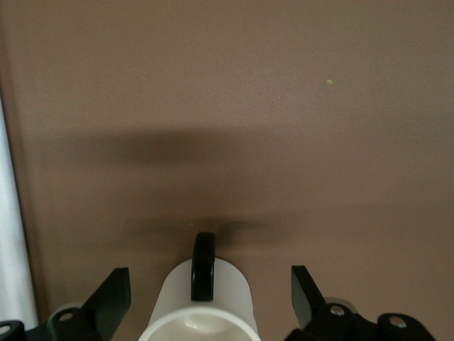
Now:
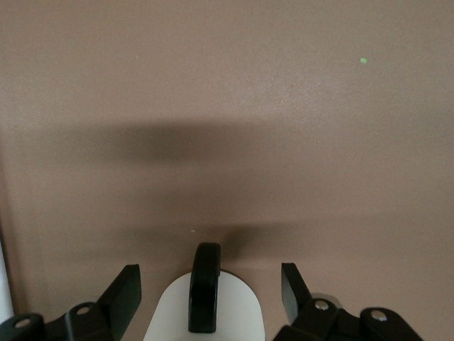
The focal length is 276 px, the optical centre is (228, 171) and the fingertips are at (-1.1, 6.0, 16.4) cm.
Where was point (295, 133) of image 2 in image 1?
[275, 141]
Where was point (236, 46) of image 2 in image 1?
[226, 69]
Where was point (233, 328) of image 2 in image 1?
[226, 302]
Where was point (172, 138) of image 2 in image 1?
[172, 145]
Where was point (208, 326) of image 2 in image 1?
[207, 295]
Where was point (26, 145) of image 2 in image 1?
[48, 152]
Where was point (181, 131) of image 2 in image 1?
[181, 139]
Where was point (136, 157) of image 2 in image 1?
[141, 161]
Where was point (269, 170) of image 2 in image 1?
[255, 171]
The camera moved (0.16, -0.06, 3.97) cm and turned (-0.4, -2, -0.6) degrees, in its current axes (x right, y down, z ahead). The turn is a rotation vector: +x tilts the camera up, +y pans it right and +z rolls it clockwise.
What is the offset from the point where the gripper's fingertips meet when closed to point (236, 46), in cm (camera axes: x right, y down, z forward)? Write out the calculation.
In image 1: (226, 69)
Lens distortion: small
Corrected for the turn = (226, 69) rotated by (0.4, 2, 0.6) degrees = (237, 67)
Parallax in y = 67 - 46 = 21 px
Pixels from centre = 67 - 171 = -104 px
Depth = (focal length * move down - pixels from centre * move ahead) / parallax = (276 * (-0.06) - (-104) * 3.97) / 21 = (-16.56 - (-412.88)) / 21 = 396.32 / 21 = 18.9 cm
Right of the camera = (x - centre x) * depth / focal length = (236 - 228) * 18.9 / 276 = 0.5 cm
Down from the camera = (y - centre y) * depth / focal length = (46 - 171) * 18.9 / 276 = -8.6 cm
Offset = (right, down, depth) - fingertips = (0.5, -8.6, 18.9) - (-1.1, 6.0, 16.4) = (1.6, -14.6, 2.5) cm
Is that point where the fingertips would close? no
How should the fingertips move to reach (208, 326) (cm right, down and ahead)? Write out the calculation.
In image 1: (207, 295)
Lens distortion: small
Corrected for the turn = (207, 295) rotated by (0.4, 2, 0.6) degrees = (215, 292)
Parallax in y = 292 - 326 = -34 px
Pixels from centre = 292 - 171 = 121 px
Depth = (focal length * move down - pixels from centre * move ahead) / parallax = (276 * (-0.06) - 121 * 3.97) / (-34) = (-16.56 - 480.37) / (-34) = -496.93 / (-34) = 14.6 cm
Right of the camera = (x - centre x) * depth / focal length = (208 - 228) * 14.6 / 276 = -1.1 cm
Down from the camera = (y - centre y) * depth / focal length = (326 - 171) * 14.6 / 276 = 8.2 cm
Offset = (right, down, depth) - fingertips = (-1.1, 8.2, 14.6) - (-1.1, 6.0, 16.4) = (0.0, 2.2, -1.8) cm
Is that point where the fingertips would close? no
